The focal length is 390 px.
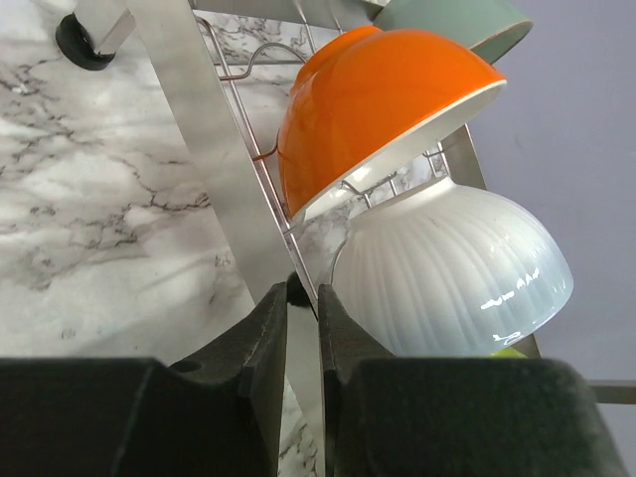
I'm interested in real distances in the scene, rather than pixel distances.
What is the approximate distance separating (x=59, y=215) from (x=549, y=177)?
563 millimetres

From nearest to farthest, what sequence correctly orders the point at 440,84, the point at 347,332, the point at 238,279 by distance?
the point at 347,332, the point at 440,84, the point at 238,279

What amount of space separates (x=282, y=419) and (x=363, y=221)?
134 millimetres

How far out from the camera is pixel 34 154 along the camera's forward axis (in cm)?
15.7

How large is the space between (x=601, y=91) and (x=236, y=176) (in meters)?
0.522

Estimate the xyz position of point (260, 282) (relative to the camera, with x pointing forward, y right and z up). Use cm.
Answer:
(15.9, -2.5, -1.6)

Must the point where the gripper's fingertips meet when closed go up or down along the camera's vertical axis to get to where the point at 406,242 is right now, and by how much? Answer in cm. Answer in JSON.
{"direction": "up", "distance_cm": 1.9}

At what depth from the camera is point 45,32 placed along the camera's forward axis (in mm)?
170

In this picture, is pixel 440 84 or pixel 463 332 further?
pixel 463 332

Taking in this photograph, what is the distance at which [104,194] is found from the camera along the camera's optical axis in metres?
0.176

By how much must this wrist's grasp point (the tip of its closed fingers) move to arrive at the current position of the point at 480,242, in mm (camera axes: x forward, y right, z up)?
(0, 68, 19)

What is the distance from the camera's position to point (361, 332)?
9.7 centimetres

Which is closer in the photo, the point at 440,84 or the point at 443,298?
the point at 440,84

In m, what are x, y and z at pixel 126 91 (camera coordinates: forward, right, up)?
(0.193, -0.097, 0.076)

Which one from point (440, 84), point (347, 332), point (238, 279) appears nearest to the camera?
point (347, 332)

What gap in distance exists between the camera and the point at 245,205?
0.490ft

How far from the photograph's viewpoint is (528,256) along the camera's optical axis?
0.150 metres

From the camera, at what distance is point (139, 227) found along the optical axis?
0.185 meters

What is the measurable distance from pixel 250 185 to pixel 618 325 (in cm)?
58.8

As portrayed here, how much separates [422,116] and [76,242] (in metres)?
0.147

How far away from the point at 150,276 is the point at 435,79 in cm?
14.9

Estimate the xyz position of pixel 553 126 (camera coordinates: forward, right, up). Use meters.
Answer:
(0.511, 0.307, 0.155)

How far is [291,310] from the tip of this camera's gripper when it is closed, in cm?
1.0

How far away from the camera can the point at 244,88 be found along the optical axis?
0.844 ft

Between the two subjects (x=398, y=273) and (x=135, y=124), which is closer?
(x=398, y=273)

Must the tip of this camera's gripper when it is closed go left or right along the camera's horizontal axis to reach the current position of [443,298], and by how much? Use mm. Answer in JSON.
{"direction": "right", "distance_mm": 53}

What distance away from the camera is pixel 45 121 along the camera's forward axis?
0.534 feet
